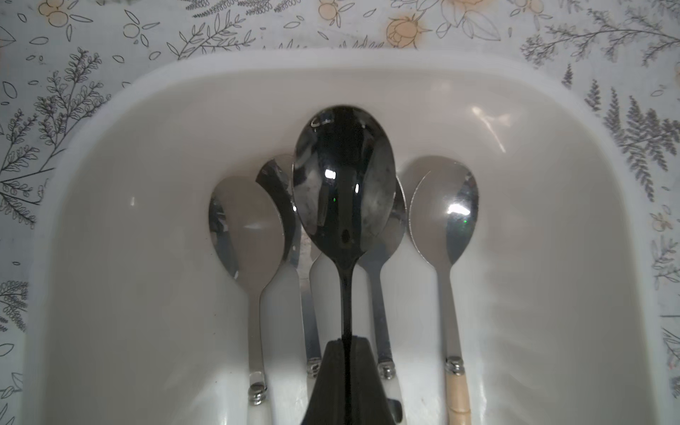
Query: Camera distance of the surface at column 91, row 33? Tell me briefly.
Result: Around 12.6 cm.
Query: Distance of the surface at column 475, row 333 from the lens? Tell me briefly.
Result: Approximately 12.3 cm.
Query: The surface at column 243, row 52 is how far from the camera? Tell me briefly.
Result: 13.1 cm from the camera.
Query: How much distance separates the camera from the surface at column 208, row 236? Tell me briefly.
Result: Its depth is about 12.1 cm.
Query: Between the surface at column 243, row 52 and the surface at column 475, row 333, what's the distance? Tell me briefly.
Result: That's roughly 18.7 cm.
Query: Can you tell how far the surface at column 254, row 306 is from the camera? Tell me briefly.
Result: I'd say 11.6 cm.
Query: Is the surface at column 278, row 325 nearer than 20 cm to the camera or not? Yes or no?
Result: Yes
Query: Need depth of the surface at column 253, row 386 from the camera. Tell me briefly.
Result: Looks like 11.3 cm.
